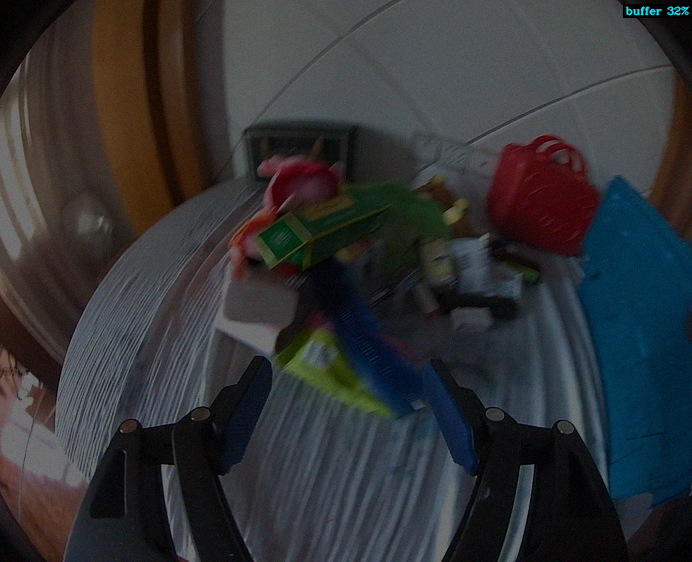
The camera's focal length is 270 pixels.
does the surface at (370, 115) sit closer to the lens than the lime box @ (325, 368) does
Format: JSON {"value": false}
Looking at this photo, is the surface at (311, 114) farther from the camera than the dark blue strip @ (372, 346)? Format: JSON {"value": true}
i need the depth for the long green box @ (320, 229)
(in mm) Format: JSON {"value_mm": 324}
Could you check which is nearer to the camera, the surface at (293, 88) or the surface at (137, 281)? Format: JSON {"value": "surface at (137, 281)"}
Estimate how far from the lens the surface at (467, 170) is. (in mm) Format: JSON {"value_mm": 600}
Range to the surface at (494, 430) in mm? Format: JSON {"value_mm": 64}
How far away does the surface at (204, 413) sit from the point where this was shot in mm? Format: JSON {"value_mm": 72}
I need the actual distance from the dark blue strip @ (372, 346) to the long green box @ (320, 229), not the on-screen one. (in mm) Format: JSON {"value_mm": 154}
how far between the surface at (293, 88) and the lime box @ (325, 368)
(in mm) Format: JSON {"value_mm": 666}
